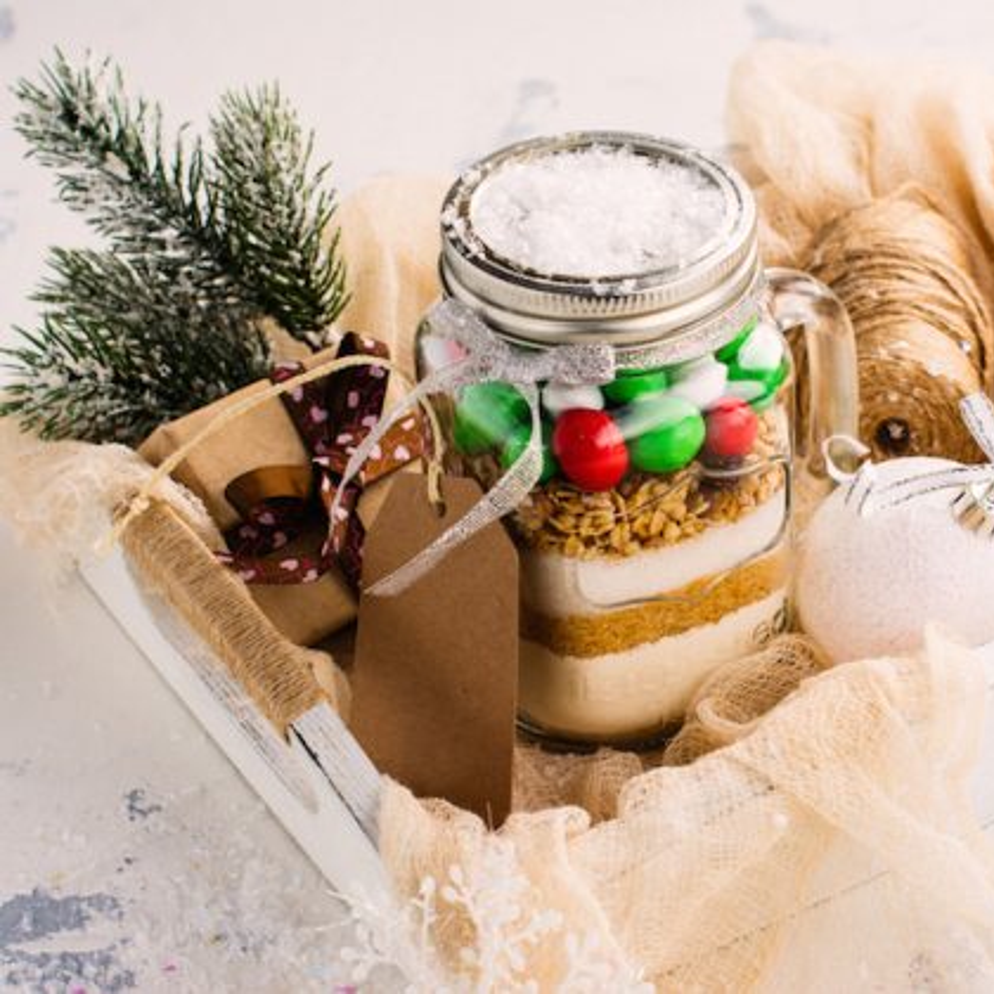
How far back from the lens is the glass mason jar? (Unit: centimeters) 60.0 centimetres
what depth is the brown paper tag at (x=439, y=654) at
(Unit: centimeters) 62.7 centimetres
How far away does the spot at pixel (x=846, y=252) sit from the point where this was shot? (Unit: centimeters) 75.1 centimetres
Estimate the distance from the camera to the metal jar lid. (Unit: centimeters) 58.2 centimetres
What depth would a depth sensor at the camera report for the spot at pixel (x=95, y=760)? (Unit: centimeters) 69.1 centimetres
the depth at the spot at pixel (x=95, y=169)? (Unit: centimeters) 67.8 centimetres
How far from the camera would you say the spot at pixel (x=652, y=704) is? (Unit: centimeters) 65.4 centimetres
